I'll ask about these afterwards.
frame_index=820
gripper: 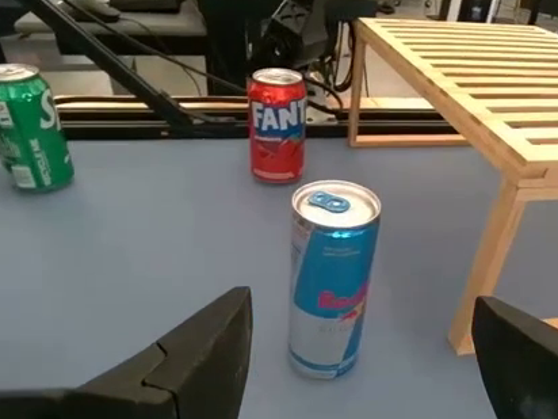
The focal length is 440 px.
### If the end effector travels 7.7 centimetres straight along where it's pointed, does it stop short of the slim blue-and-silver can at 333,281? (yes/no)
yes

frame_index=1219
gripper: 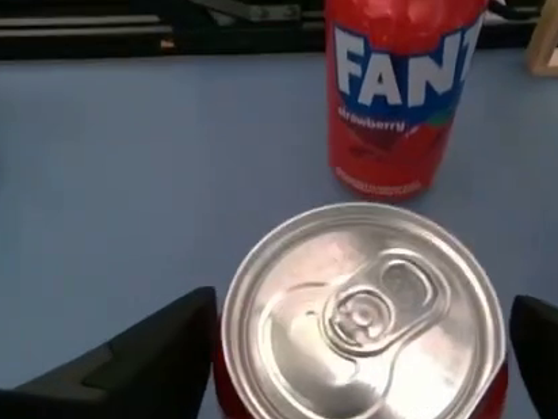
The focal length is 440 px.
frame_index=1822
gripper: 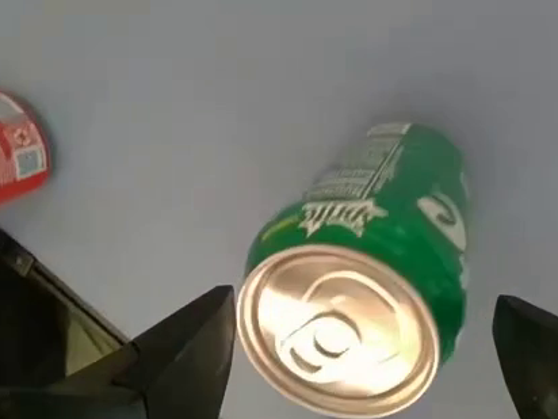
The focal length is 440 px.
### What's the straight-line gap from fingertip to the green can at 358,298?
2.0 centimetres

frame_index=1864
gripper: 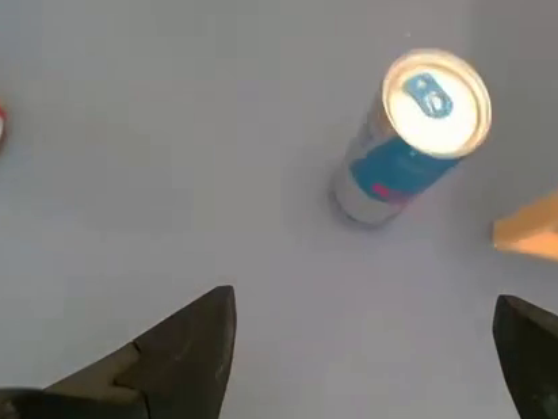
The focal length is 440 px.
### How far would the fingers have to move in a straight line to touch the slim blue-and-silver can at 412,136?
11.0 centimetres

